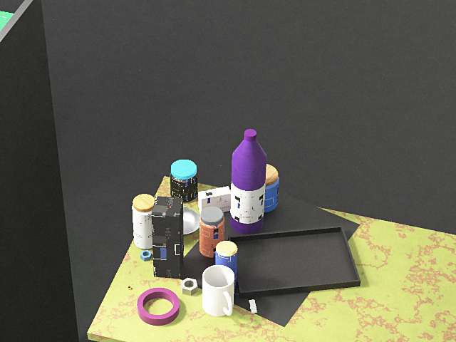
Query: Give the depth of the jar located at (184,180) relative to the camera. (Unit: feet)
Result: 9.5 ft.
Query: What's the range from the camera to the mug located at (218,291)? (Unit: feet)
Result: 8.4 ft.
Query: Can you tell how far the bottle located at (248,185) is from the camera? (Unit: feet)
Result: 9.0 ft.
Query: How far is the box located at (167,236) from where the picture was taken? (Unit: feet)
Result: 8.6 ft.
